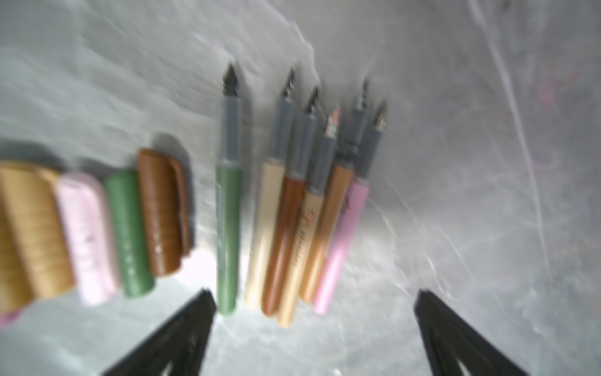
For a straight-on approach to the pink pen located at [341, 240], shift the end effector 17 millimeters to the right and 5 millimeters up.
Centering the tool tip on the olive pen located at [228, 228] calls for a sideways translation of 42 millimeters to the left.
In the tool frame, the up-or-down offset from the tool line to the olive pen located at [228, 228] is 19 millimeters up.
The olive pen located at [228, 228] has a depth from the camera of 107 millimeters.
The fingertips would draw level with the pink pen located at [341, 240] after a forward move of 31 millimeters.
